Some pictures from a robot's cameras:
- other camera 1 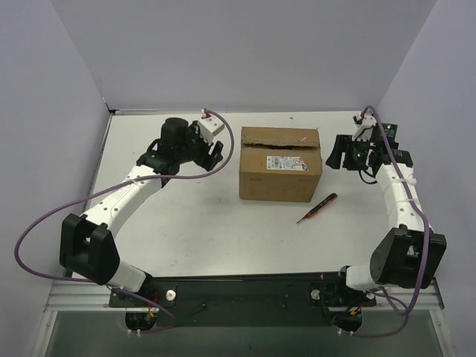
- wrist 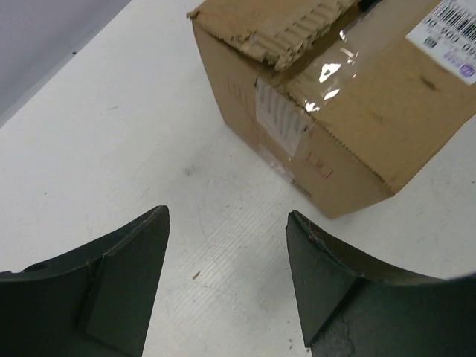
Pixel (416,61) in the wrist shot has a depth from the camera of 0.17 m.
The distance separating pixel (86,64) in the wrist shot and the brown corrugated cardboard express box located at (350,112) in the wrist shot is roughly 0.40 m.
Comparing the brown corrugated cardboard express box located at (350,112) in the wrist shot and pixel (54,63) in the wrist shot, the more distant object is pixel (54,63) in the wrist shot.
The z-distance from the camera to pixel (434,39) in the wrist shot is 0.17 m.
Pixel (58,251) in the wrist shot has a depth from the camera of 0.37 m.
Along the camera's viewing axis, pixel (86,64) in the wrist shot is 0.42 m out.
